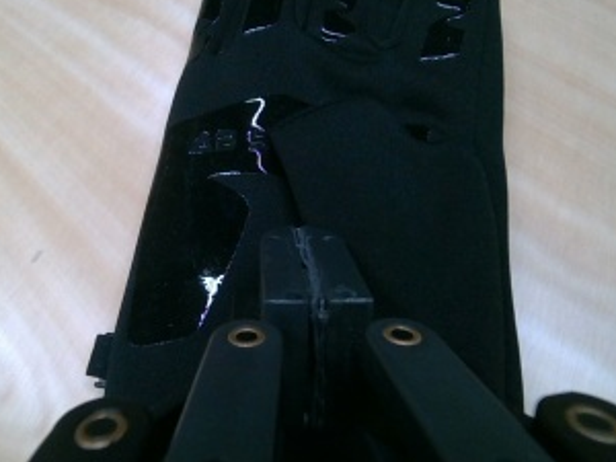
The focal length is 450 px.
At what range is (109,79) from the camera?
0.483ft

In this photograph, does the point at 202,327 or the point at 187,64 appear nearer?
the point at 202,327

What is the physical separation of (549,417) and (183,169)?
9.3 centimetres

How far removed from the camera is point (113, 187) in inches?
5.16

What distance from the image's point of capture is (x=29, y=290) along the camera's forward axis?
0.384 ft

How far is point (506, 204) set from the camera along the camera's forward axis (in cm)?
12.3

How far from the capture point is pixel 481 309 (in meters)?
0.098

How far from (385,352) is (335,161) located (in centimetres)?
6.3

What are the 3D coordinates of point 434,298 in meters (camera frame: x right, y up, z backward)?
(0.027, -0.015, -0.100)

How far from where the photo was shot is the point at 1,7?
6.27 inches

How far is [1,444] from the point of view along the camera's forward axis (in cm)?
10.1

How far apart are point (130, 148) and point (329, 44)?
0.229 feet

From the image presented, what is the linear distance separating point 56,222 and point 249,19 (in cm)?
8.8

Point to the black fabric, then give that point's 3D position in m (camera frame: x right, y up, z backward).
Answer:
(401, 191), at (0.022, 0.010, -0.113)

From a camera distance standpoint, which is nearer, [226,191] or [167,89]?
[226,191]

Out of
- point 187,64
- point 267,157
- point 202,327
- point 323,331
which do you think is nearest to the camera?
point 323,331

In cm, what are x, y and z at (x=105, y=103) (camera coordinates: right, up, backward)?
(-6.8, 4.3, -14.3)

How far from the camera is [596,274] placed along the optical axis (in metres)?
0.127
